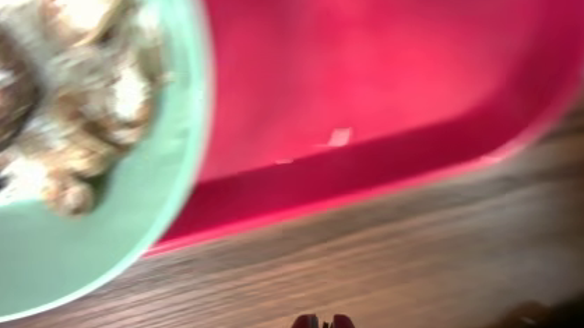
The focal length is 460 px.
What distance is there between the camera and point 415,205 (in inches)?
7.21

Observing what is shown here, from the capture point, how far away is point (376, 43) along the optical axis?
148 mm

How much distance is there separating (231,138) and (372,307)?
0.341ft

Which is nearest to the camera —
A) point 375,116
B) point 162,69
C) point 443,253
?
point 162,69

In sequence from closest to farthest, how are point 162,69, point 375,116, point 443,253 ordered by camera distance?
point 162,69 → point 375,116 → point 443,253

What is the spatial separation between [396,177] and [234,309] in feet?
0.293

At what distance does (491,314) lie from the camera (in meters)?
0.213

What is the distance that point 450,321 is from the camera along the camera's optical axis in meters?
0.211

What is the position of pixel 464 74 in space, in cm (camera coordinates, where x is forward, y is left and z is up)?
(15.7, -6.1, 3.2)

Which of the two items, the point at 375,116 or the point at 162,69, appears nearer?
the point at 162,69

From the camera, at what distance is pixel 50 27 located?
0.429 feet

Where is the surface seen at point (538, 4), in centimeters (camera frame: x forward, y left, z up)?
(15.1, -8.5, 5.5)

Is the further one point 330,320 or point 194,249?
point 330,320

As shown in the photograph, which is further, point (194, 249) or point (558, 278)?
point (558, 278)

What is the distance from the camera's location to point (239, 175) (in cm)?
16.2

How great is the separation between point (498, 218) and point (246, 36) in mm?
130

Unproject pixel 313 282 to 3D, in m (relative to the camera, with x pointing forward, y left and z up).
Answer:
(0.191, -0.010, -0.051)

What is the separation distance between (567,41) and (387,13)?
65 mm

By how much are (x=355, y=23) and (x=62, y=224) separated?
4.47 inches

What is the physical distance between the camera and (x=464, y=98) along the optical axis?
162mm

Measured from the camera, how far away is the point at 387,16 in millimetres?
145

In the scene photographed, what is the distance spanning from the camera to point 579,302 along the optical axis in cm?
21.8
